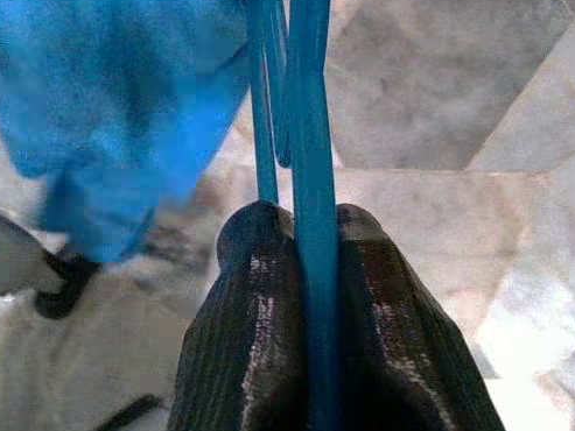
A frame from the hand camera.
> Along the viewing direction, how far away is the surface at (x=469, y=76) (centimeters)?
I'd estimate 74.6 centimeters.
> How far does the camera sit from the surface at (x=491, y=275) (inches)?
Depth: 27.8 inches.
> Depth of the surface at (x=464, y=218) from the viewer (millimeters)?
Roughly 716 millimeters.
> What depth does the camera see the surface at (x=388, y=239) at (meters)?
I'd say 0.077 meters.
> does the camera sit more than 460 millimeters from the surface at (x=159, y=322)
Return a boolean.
true
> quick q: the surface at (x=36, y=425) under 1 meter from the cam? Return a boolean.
true
